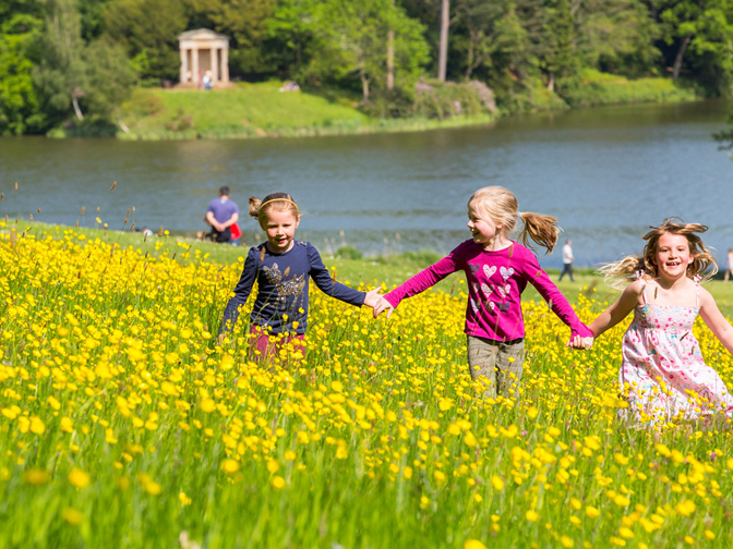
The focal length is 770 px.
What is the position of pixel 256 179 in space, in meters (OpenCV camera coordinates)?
(-5.65, -4.92, 39.65)

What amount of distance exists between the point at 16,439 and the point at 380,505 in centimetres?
140

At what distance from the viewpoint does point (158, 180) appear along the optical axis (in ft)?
127

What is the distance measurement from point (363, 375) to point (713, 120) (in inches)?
2695

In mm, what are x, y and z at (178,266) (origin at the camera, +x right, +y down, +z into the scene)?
(-2037, -89, 8329)

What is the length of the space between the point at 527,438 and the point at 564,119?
70.4 meters

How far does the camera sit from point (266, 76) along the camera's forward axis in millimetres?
75667

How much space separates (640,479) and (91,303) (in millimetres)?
4376

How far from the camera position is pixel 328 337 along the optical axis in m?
6.03

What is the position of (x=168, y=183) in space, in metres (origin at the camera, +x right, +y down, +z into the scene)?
(-9.71, -4.47, 37.76)

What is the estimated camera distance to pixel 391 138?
5731 cm

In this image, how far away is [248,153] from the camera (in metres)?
49.4

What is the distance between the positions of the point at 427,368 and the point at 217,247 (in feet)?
40.0

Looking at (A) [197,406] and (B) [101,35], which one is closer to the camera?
(A) [197,406]

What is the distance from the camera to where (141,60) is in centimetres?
6996

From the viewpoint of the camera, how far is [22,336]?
14.2 feet

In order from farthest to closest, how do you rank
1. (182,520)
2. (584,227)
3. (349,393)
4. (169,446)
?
(584,227), (349,393), (169,446), (182,520)

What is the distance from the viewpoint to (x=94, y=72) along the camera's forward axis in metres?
57.9

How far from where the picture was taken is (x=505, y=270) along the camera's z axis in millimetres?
5324

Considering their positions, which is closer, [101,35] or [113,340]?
[113,340]

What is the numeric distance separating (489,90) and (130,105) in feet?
113

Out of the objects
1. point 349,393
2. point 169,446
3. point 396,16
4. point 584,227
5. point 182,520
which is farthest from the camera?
point 396,16

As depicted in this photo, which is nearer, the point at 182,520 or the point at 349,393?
the point at 182,520
